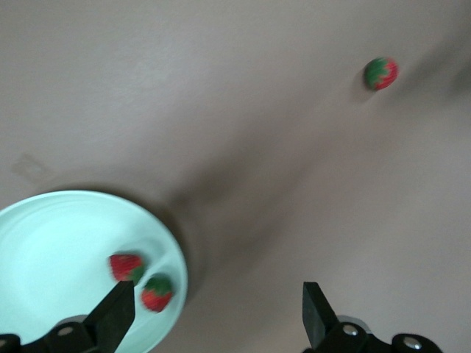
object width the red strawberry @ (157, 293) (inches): 1.1
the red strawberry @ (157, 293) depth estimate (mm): 283
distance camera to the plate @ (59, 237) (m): 0.276
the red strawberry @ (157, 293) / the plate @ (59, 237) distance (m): 0.110
